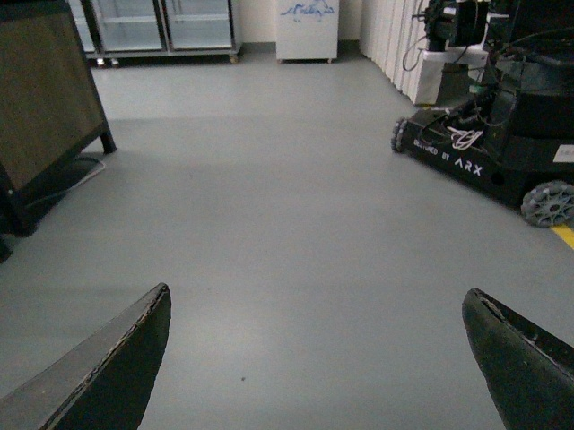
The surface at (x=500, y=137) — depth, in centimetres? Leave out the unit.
93.4
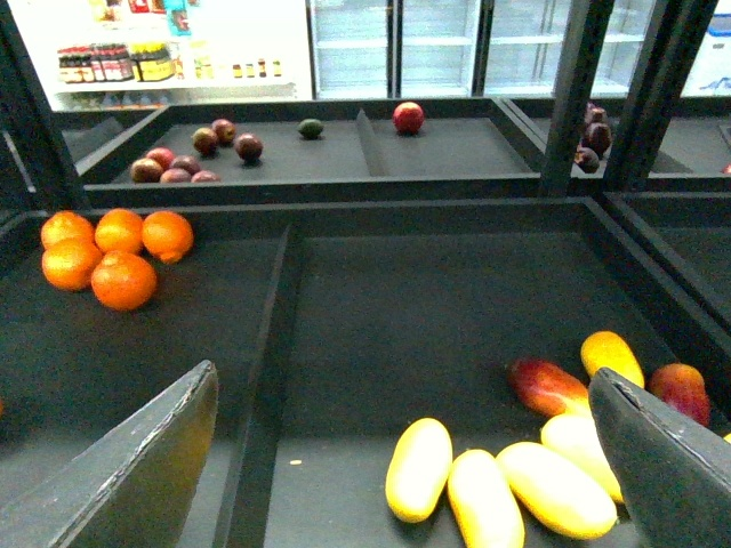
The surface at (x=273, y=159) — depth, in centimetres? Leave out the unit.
135.6
